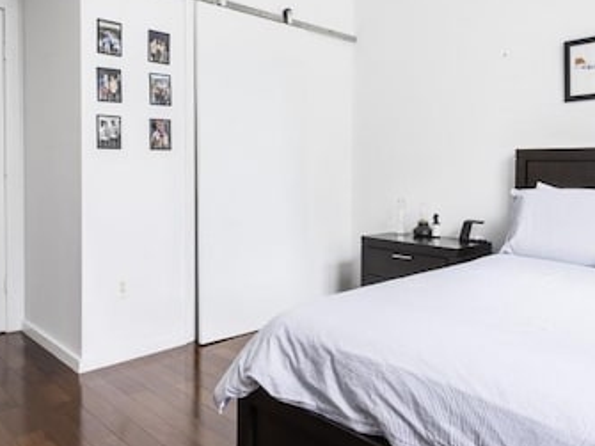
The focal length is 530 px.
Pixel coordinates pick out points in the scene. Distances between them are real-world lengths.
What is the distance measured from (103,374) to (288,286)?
58.6 inches

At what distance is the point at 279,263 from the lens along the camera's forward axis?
4030 millimetres

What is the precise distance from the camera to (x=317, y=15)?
4.10 metres

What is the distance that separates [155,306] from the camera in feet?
11.1

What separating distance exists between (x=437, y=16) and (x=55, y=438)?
3431mm

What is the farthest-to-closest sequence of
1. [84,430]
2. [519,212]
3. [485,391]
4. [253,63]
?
1. [253,63]
2. [519,212]
3. [84,430]
4. [485,391]

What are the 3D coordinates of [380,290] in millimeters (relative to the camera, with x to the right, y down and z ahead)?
(322, 253, 2060)

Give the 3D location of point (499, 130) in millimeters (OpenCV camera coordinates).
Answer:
(1349, -620, 3472)

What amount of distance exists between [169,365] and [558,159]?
2.60m

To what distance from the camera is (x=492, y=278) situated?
7.51 feet

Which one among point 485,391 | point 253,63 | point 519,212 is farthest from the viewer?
point 253,63

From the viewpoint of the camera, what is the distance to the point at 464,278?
2289 mm

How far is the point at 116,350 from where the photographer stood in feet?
10.6

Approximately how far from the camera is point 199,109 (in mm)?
3419

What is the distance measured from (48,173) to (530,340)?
2978 millimetres

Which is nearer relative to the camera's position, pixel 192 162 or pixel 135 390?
pixel 135 390

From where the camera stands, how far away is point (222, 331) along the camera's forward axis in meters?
3.69

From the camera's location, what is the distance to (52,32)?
10.6 ft

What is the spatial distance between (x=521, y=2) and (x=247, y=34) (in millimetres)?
1816

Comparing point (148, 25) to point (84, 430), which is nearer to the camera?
point (84, 430)

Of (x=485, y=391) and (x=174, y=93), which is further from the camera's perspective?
(x=174, y=93)

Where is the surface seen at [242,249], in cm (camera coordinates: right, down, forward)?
(-38, 18, 377)

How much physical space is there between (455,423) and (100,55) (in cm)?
269
